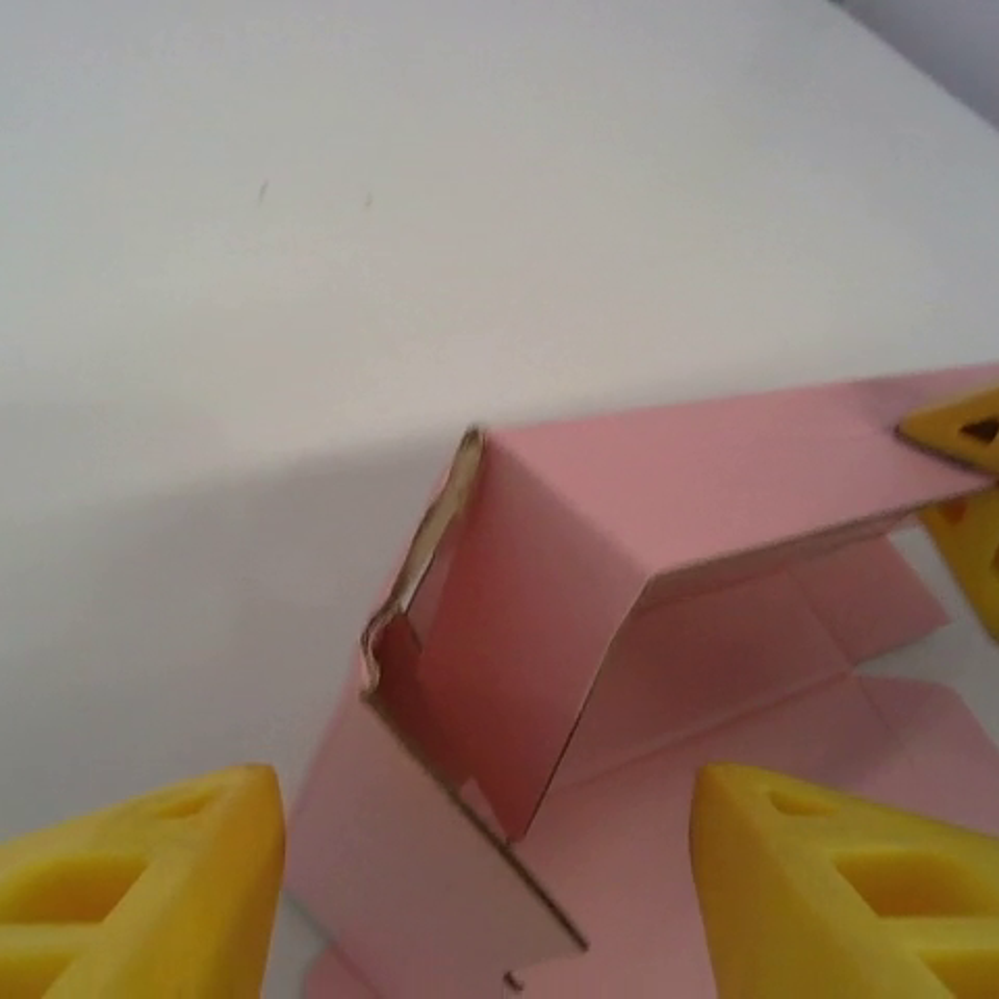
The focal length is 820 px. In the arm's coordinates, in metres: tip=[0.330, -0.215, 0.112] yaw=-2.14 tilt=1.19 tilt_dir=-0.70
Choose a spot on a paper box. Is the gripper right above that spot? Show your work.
Paper box: at (598, 562)
Spot straight below the gripper: (369, 955)
Offset right in the image ~ 0.006 m
Offset up in the image ~ 0.022 m
Image right, in the arm's axes = (cos(yaw), sin(yaw)) = (cos(-2.14), sin(-2.14)) = (-0.539, -0.842)
Image up, in the arm's axes = (-sin(yaw), cos(yaw)) = (0.842, -0.539)
Move = offset right * image right + offset up * image up = 0.006 * (-0.539, -0.842) + 0.022 * (0.842, -0.539) = (0.015, -0.017) m
Target = tip + move = (0.330, -0.215) + (0.015, -0.017) = (0.345, -0.232) m
Distance to move = sqrt(0.015**2 + (-0.017)**2) = 0.023 m
Lined up (within 0.02 m)? 0.023 >= 0.02, so no
